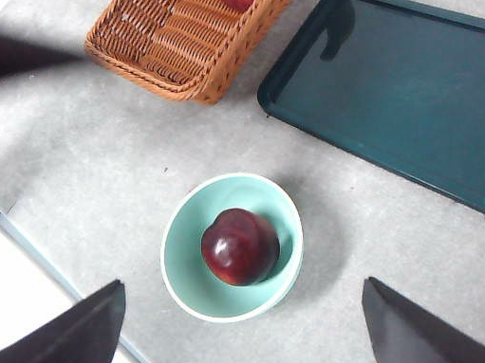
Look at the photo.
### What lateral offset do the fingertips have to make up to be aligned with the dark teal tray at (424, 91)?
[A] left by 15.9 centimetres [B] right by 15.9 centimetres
[B] right by 15.9 centimetres

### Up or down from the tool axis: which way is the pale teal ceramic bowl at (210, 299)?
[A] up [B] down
[B] down

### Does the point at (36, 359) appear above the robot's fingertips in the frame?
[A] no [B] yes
[A] no

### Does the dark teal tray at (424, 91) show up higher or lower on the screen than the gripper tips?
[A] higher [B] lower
[A] higher

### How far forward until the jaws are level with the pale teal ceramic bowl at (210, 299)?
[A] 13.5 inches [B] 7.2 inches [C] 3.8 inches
[B] 7.2 inches

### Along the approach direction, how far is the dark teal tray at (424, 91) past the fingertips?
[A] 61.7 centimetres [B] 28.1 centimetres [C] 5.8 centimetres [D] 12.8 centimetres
[B] 28.1 centimetres

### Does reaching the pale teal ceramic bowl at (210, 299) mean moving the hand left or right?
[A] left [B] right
[A] left

